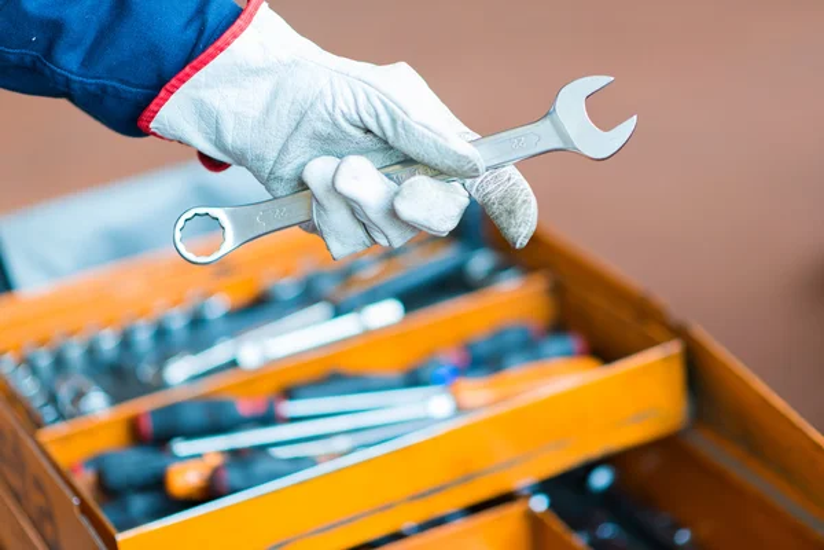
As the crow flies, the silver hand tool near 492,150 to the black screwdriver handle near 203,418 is 362 mm.
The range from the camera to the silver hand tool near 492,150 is 944 mm.
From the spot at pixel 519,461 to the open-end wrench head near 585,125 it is 279 mm.
